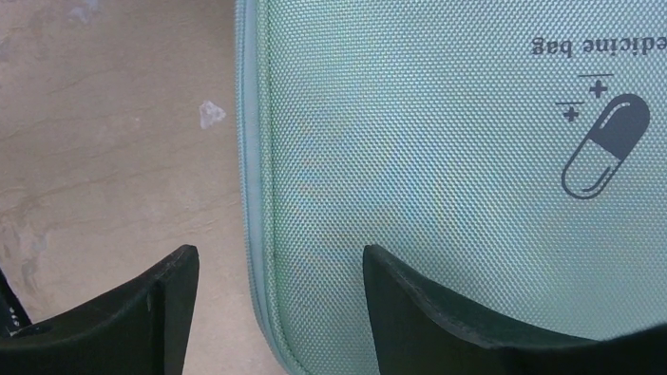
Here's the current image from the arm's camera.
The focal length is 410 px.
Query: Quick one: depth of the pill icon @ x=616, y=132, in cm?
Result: 14.3 centimeters
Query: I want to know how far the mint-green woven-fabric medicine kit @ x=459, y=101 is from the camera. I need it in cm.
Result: 14.8 centimeters
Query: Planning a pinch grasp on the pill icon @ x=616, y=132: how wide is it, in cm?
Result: 1.6 centimeters
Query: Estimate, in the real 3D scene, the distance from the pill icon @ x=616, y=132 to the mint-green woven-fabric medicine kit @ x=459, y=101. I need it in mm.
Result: 55 millimeters
